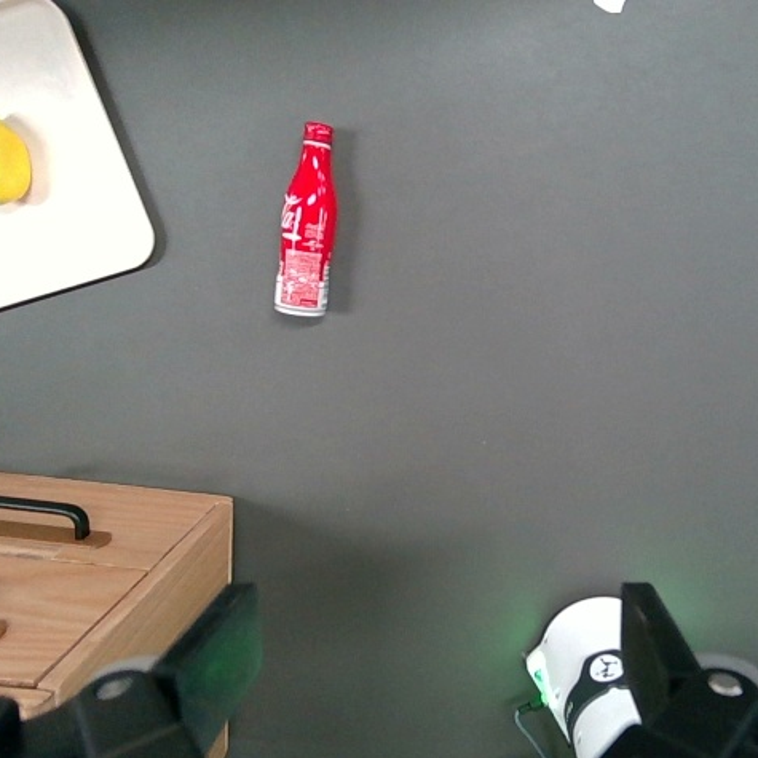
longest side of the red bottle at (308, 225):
0.18 m
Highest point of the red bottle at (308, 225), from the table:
0.04 m
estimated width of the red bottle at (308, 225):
0.05 m
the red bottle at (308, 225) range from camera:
0.61 m
